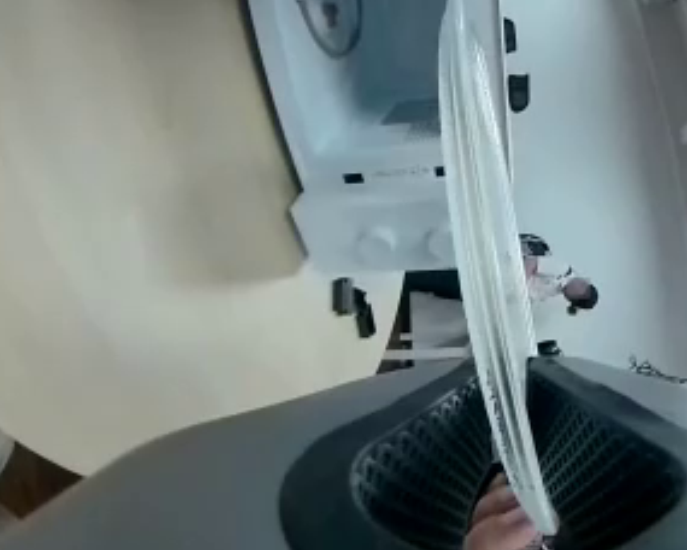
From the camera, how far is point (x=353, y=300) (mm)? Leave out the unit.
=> 575
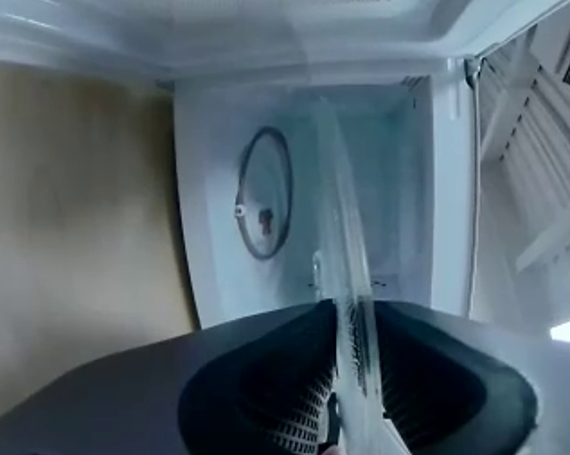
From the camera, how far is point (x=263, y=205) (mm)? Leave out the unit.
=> 357
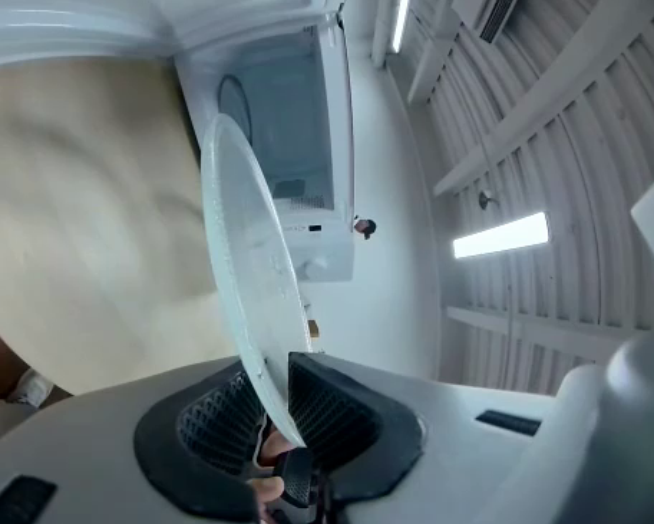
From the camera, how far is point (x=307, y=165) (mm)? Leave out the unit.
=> 547
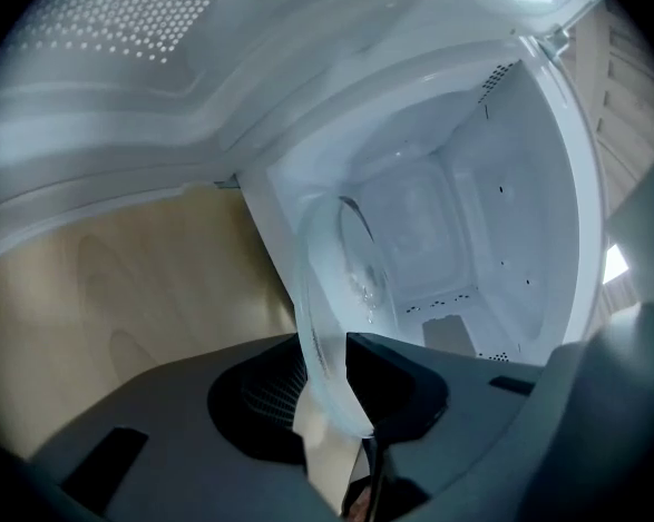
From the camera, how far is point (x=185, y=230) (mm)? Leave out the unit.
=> 86
